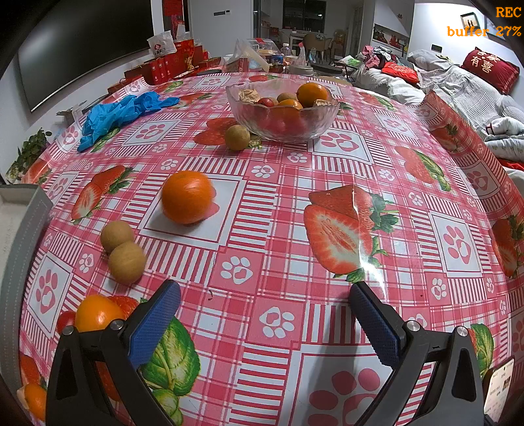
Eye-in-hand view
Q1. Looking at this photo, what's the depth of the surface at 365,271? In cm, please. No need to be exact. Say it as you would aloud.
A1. twelve centimetres

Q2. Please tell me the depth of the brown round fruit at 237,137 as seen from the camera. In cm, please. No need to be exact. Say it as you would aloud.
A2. eighteen centimetres

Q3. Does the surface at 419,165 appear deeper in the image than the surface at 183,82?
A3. no

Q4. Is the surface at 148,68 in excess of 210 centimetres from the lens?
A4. no

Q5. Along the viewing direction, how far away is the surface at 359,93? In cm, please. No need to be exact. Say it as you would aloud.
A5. thirty-five centimetres

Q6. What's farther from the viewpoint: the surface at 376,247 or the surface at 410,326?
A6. the surface at 376,247

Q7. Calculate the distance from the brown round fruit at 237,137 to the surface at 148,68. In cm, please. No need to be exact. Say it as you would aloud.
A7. one hundred ninety-two centimetres

